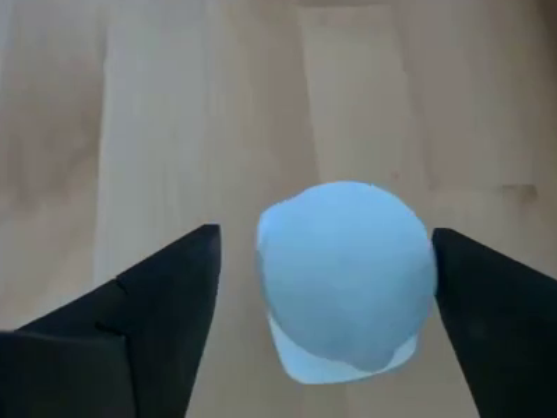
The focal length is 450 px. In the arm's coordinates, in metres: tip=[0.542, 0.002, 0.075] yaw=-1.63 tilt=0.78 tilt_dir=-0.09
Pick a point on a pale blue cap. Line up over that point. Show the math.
Pale blue cap: pixel (345, 274)
Going straight down, the gripper lands at: (327, 249)
Gap right in the picture ~ 0.003 m
Gap up in the picture ~ -0.007 m
Picture right, in the arm's axes = (cos(yaw), sin(yaw)) = (cos(-1.63), sin(-1.63)) = (-0.059, -0.998)
Picture up, in the arm's axes = (-sin(yaw), cos(yaw)) = (0.998, -0.059)
Move = gap right * picture right + gap up * picture up = 0.003 * (-0.059, -0.998) + (-0.007) * (0.998, -0.059) = (-0.007, -0.003) m
New position = tip + move = (0.542, 0.002) + (-0.007, -0.003) = (0.535, -0.001) m
Length of the move = sqrt((-0.007)**2 + (-0.003)**2) = 0.008 m
Lined up before the move (within 0.02 m)? 0.008 < 0.02, so yes
